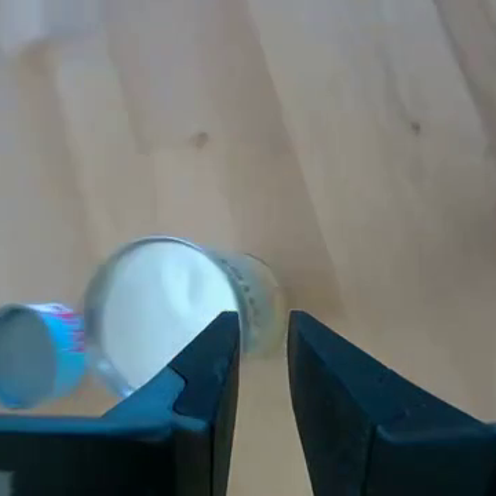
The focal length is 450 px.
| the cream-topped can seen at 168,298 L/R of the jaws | left |
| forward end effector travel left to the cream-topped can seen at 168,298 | 6 cm |
